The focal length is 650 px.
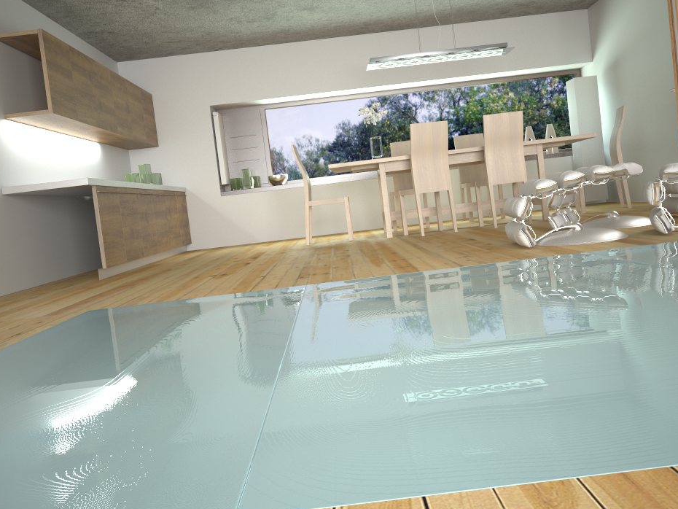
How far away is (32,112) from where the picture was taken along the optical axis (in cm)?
504

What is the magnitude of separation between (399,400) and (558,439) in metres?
0.35

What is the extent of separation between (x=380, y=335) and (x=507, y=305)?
0.50m

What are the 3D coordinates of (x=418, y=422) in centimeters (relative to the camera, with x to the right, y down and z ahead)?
(14, 29, 114)

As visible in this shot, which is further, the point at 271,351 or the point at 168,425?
the point at 271,351

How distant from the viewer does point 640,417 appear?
104 centimetres

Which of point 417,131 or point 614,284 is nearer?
point 614,284

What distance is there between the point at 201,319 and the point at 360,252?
241 cm

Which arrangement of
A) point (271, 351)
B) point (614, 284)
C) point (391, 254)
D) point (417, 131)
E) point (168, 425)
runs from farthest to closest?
point (417, 131) → point (391, 254) → point (614, 284) → point (271, 351) → point (168, 425)

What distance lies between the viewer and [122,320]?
2791mm

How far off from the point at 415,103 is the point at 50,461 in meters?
7.89

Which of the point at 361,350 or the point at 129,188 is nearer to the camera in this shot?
the point at 361,350

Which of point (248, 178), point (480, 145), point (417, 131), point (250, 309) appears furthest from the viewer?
point (248, 178)

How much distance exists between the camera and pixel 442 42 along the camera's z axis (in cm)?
805

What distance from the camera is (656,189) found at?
357 centimetres

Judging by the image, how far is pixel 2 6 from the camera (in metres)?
5.19

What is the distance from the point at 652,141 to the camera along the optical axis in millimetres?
6863

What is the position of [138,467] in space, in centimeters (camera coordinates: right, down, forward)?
(-33, 35, 109)

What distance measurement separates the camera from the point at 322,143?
28.1 ft

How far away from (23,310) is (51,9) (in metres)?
3.50

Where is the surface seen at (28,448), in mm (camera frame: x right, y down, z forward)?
(-594, 370, 1251)

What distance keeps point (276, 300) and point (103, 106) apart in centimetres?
423

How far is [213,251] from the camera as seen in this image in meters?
7.30
